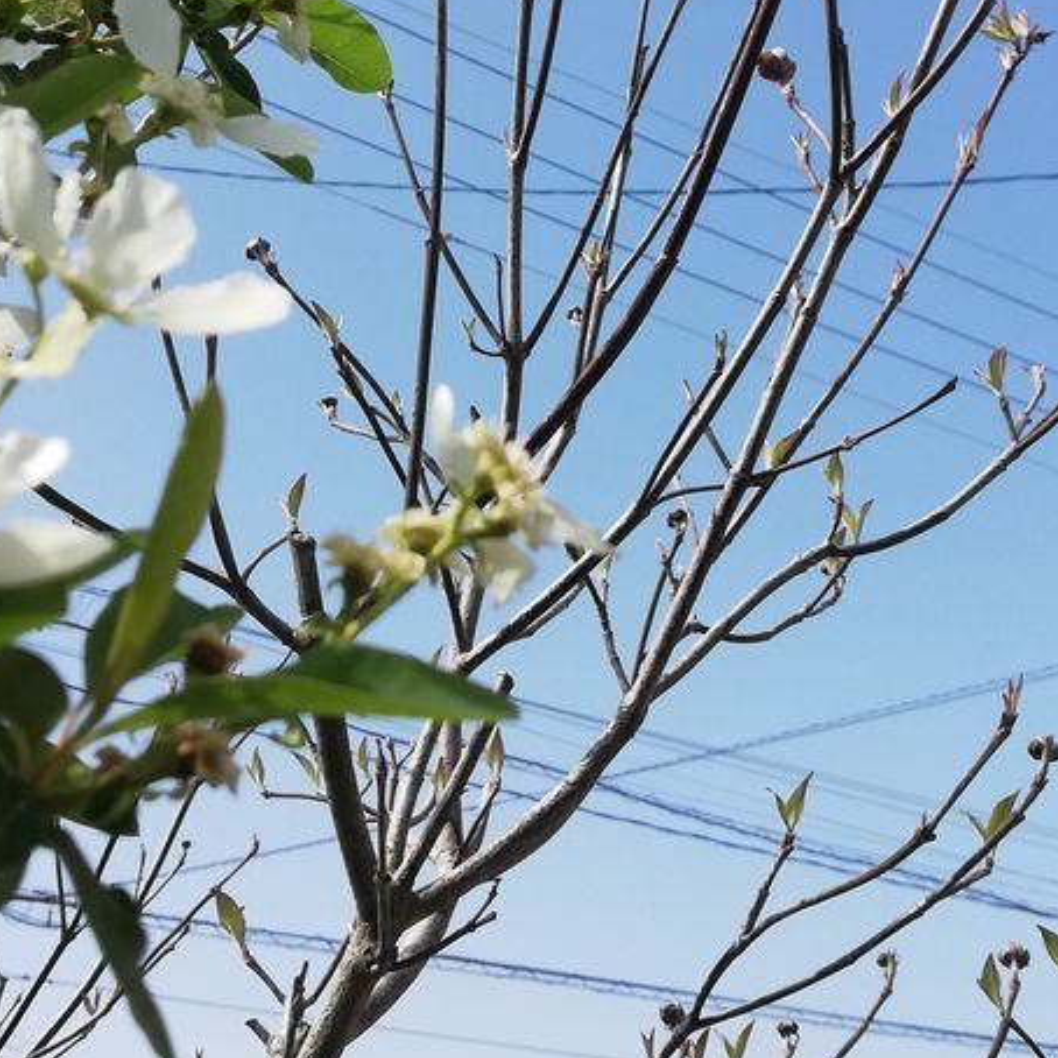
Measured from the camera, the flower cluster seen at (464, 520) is 37.9 cm away.
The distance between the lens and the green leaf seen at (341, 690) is 34.2 cm.
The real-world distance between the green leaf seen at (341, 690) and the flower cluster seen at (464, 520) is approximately 4.5 cm.
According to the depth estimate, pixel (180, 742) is 34.3 cm from the camera.
